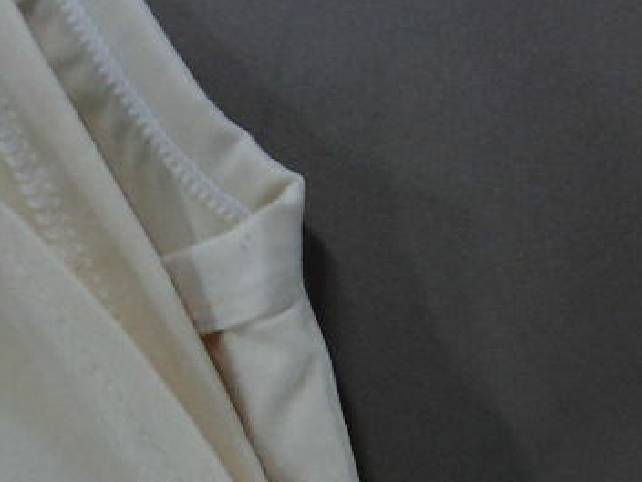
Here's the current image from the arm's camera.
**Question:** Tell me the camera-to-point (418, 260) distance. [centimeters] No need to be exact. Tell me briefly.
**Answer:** It's roughly 17 cm from the lens.

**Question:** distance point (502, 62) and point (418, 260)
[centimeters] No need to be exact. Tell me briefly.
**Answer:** Somewhere around 4 cm.

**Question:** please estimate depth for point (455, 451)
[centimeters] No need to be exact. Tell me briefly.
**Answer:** The camera is 17 cm from point (455, 451).

